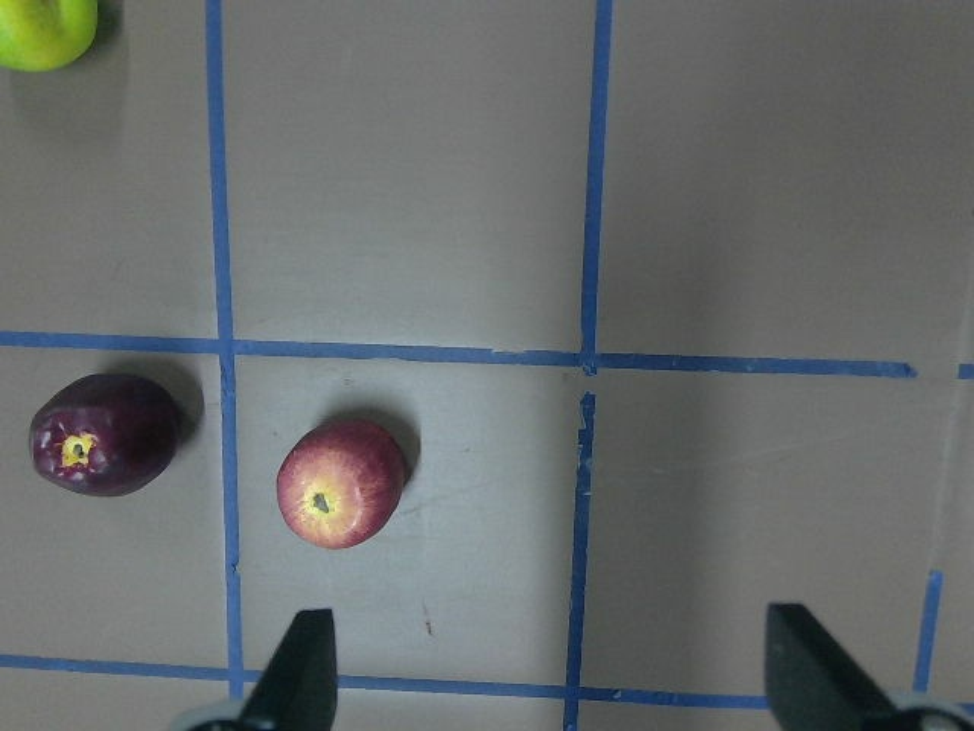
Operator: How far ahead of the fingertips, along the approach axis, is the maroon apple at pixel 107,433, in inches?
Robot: Approx. 9.7 in.
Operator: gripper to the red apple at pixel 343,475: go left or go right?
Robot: Left, no doubt.
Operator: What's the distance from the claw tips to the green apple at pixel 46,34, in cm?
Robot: Distance is 43.1 cm.
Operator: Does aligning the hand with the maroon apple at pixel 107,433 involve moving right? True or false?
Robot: false
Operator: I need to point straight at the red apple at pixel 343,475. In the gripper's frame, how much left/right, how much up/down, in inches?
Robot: The alignment correction needed for the red apple at pixel 343,475 in the tool frame is 4.0 in to the left and 1.3 in down.
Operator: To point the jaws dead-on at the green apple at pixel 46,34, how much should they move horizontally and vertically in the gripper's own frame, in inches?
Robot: It's 10.5 in to the left and 8.6 in up in the gripper's frame.
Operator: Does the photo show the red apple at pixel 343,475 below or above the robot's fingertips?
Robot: In the photo, the red apple at pixel 343,475 is above the robot's fingertips.
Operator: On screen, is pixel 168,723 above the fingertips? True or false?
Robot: False.
